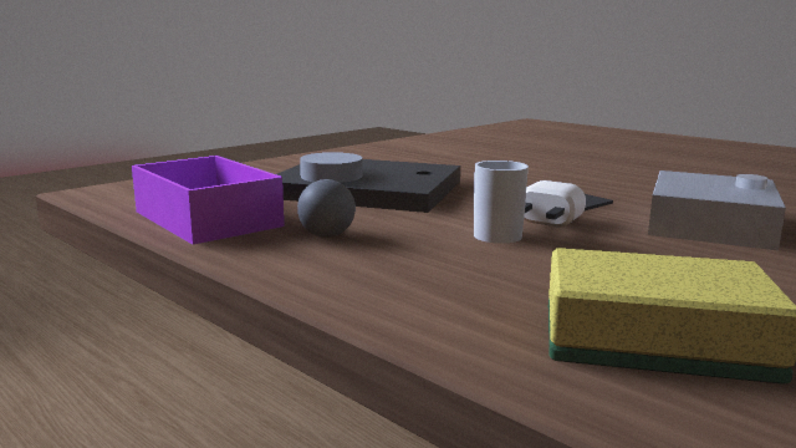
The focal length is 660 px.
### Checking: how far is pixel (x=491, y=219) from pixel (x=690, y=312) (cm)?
around 17 centimeters

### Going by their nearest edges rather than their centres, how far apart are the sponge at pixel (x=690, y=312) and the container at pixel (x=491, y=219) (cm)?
around 10 centimeters

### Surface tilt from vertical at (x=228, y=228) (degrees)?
around 0 degrees

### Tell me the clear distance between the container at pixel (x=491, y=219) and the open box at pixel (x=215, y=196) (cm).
around 12 centimeters

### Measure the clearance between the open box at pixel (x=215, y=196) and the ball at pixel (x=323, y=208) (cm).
around 2 centimeters

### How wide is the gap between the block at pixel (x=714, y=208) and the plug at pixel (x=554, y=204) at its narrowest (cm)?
around 4 centimeters

